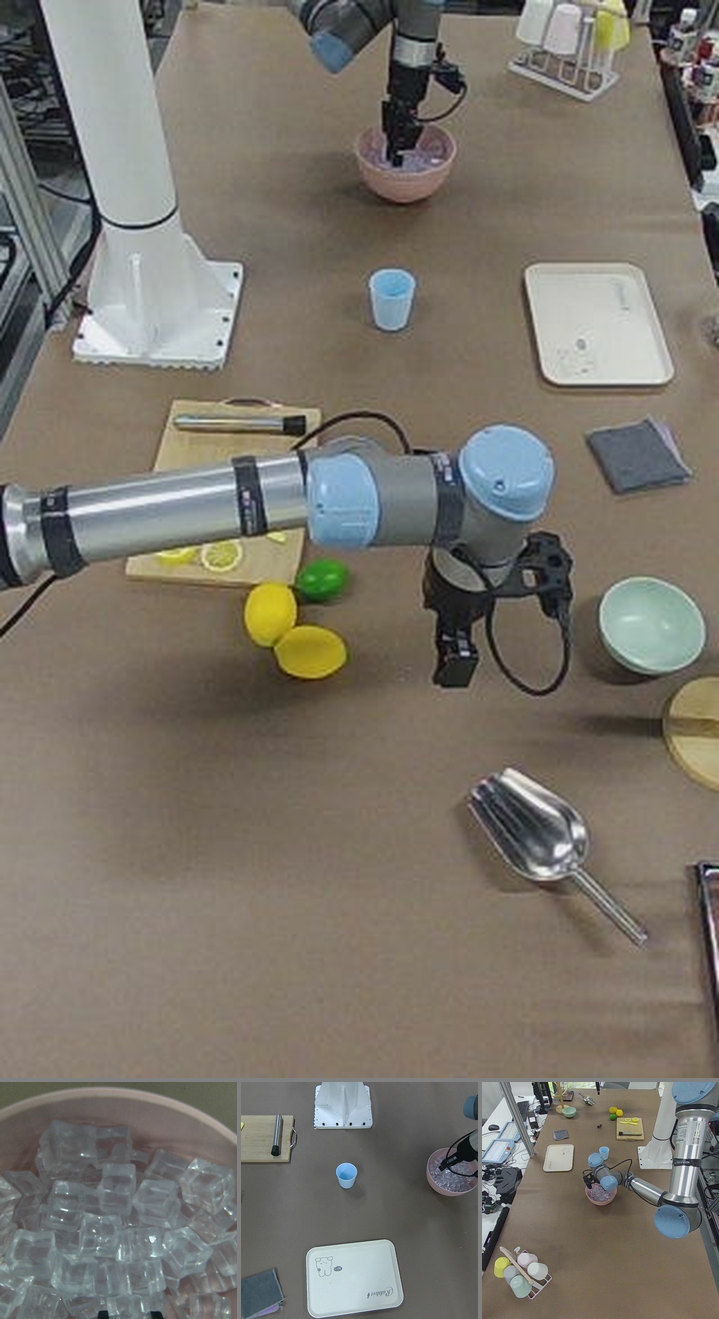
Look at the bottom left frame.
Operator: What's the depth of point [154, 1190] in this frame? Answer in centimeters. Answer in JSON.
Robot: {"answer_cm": 14.0}
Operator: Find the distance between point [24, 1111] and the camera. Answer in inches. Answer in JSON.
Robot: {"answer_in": 4.0}
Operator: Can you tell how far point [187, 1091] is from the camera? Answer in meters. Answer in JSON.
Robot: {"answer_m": 0.193}
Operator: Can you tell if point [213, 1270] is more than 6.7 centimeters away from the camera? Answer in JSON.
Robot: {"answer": true}
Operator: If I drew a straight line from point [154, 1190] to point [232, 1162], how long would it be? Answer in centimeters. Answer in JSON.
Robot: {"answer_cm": 4.4}
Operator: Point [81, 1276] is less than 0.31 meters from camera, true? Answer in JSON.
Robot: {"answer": true}
